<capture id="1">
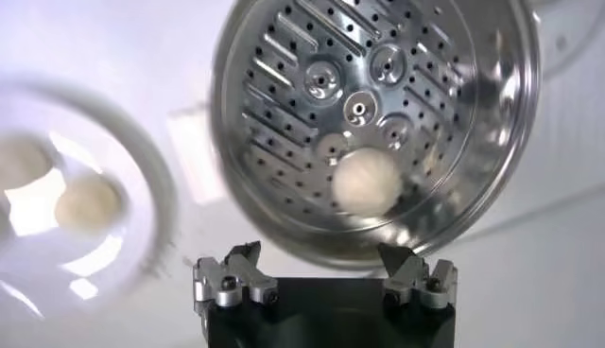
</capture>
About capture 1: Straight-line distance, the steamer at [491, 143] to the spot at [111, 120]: 18.6 inches.
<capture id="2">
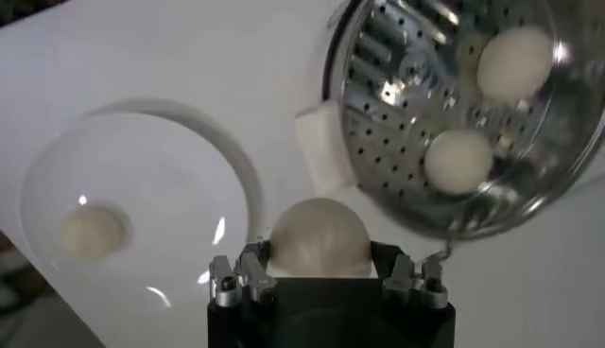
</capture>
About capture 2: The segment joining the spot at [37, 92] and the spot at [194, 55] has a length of 8.3 inches.
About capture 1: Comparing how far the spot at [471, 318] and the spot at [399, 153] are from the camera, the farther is the spot at [471, 318].
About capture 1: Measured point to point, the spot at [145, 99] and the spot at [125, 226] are 7.3 inches apart.
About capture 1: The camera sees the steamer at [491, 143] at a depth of 13.1 inches.
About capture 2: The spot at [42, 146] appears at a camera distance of 17.1 inches.
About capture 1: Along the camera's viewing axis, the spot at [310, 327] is 5.2 inches out.
